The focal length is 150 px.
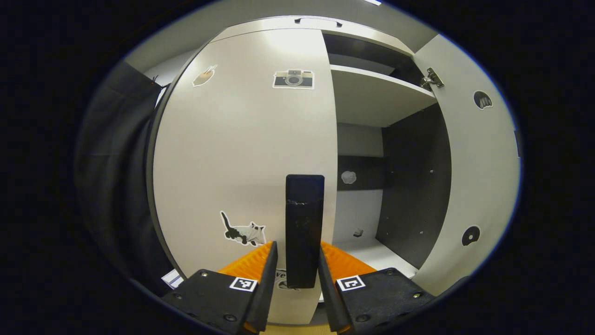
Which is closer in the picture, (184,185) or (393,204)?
(184,185)

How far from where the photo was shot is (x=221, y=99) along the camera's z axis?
162 mm

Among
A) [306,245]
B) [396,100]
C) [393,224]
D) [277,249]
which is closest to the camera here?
[306,245]

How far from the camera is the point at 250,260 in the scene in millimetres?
96

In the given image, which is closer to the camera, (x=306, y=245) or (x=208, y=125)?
(x=306, y=245)

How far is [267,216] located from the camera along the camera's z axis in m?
0.16

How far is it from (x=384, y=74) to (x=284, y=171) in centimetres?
46.3

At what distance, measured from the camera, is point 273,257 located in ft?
0.37

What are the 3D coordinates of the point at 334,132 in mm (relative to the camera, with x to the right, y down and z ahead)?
(45, -48, 166)

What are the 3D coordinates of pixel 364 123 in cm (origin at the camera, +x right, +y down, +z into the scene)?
(21.3, -16.3, 41.3)

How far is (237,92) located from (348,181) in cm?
40.1

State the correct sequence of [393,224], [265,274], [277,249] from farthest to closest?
[393,224], [277,249], [265,274]

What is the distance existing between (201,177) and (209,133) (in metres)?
0.06

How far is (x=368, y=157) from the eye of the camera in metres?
0.44

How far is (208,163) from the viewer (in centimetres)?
15.8

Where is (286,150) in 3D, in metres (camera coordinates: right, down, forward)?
(-0.011, -0.024, 0.163)

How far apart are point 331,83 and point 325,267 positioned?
0.23 meters

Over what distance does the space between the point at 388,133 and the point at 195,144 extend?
1.589ft

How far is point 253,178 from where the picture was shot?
6.31 inches

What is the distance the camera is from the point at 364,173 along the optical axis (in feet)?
1.45

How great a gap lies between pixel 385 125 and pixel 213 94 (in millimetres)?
459

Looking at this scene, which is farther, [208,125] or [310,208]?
[208,125]

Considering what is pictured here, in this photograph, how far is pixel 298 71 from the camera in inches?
6.64
